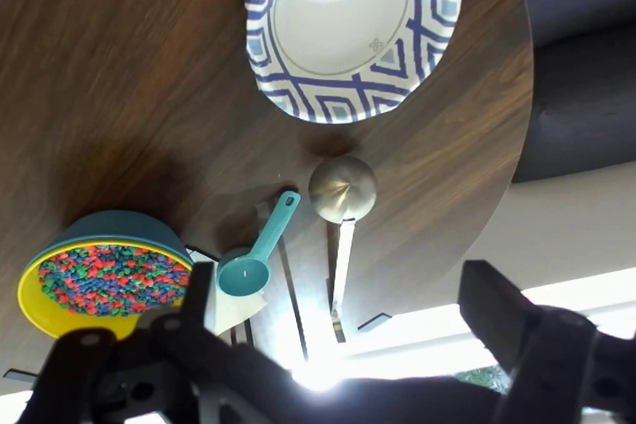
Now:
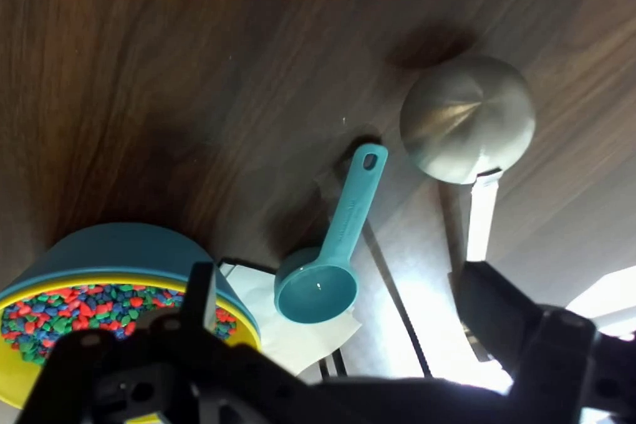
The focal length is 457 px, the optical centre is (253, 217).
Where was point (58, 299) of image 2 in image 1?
[85, 252]
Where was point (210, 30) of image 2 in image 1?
[217, 117]
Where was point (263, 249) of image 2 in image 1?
[213, 243]
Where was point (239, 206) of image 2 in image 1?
[205, 213]
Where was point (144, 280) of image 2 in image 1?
[151, 248]
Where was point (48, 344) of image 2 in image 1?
[67, 282]
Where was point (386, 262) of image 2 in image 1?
[289, 265]
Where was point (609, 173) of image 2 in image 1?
[422, 231]
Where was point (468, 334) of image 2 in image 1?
[335, 323]
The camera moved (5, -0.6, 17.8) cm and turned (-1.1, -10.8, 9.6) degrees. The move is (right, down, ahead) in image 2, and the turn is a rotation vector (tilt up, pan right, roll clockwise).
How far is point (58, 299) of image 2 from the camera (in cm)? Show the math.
In image 1: (85, 252)
Lens distortion: small
Corrected for the turn = (85, 252) rotated by (1.1, 10.8, -9.6) degrees = (184, 261)
Shift in x = 184 - 58 = 126 px
Pixels from centre = 184 - 253 = -69 px
Depth = (focal length × move right - pixels from centre × move ahead) / shift = (457 × 5 - (-69) × 17.8) / 126 = (2285 - (-1228.2)) / 126 = 3513.2 / 126 = 27.9 cm
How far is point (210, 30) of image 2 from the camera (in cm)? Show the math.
In image 1: (217, 117)
Lens distortion: small
Corrected for the turn = (217, 117) rotated by (1.1, 10.8, -9.6) degrees = (286, 108)
Shift in y = 108 - 30 = 78 px
Pixels from centre = 108 - 217 = -109 px
Depth = (focal length × move down - pixels from centre × move ahead) / shift = (457 × (-0.6) - (-109) × 17.8) / 78 = (-274.2 - (-1940.2)) / 78 = 1666 / 78 = 21.4 cm
